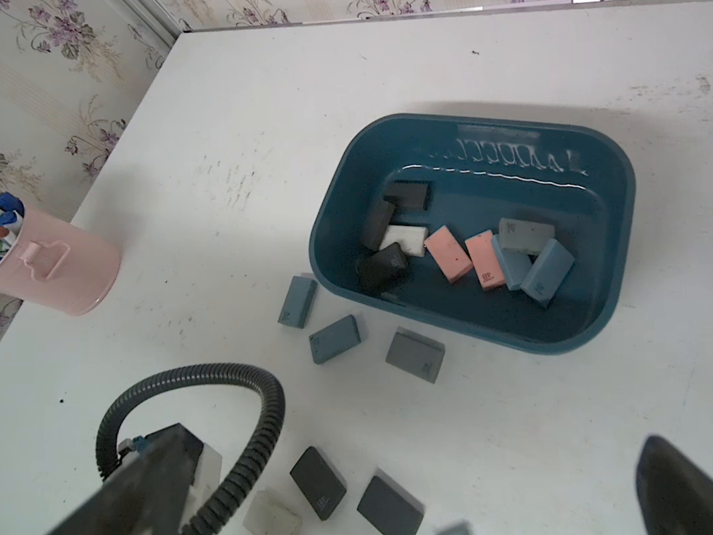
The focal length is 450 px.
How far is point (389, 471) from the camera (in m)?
0.35
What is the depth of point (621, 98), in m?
0.42
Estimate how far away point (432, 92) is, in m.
0.50
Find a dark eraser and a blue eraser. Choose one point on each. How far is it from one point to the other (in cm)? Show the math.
Dark eraser: at (316, 479), depth ≈ 35.5 cm
Blue eraser: at (552, 265), depth ≈ 35.1 cm
Offset across the image ≈ 24.4 cm
Depth offset = 35.5 - 35.1 = 0.4 cm
Straight-line distance = √(offset across the image² + depth offset²) = √(24.4² + 0.4²) = 24.4 cm
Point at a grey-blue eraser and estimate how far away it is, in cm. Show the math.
Location: (334, 340)
Edges: (311, 351), (357, 327)
Size in the image = √((357 - 311)² + (351 - 327)²) = 52 px
Real size ≈ 4.6 cm
Depth = focal length × real size / size in the image = 450 × 4.6 / 52 = 39.8 cm
